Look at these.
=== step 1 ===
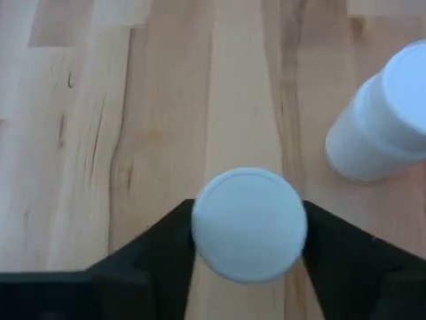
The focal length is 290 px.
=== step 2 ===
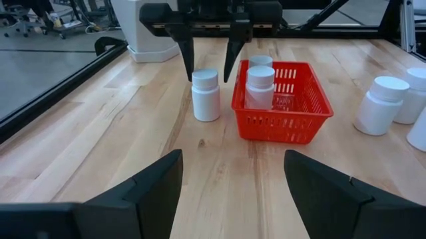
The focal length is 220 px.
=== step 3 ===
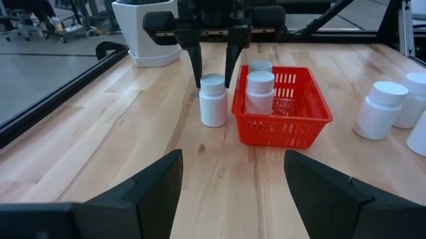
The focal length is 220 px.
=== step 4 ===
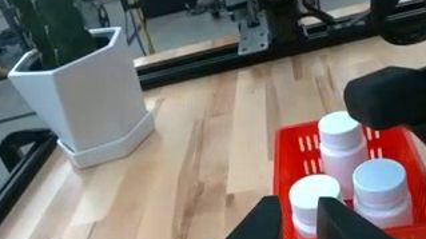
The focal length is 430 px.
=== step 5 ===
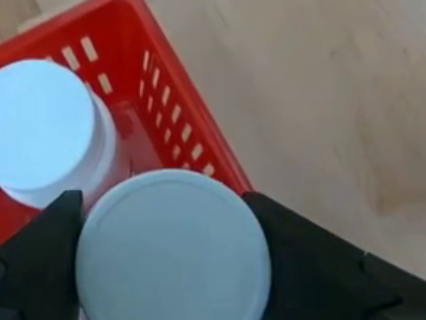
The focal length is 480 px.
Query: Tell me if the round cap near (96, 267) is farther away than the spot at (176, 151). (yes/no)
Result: No.
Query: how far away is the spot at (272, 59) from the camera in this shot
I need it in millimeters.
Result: Roughly 196 mm.
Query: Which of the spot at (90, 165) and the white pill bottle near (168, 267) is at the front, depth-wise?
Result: The white pill bottle near (168, 267).
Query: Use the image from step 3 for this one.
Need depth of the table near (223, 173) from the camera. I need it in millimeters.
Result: Roughly 251 mm.
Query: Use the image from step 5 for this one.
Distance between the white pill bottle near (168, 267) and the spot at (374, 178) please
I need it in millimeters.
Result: Roughly 123 mm.
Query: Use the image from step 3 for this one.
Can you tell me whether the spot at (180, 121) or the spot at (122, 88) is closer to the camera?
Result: The spot at (180, 121).
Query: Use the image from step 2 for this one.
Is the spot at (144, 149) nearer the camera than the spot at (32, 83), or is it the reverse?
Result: The spot at (144, 149).
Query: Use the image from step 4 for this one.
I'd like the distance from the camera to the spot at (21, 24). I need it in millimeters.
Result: Roughly 542 mm.
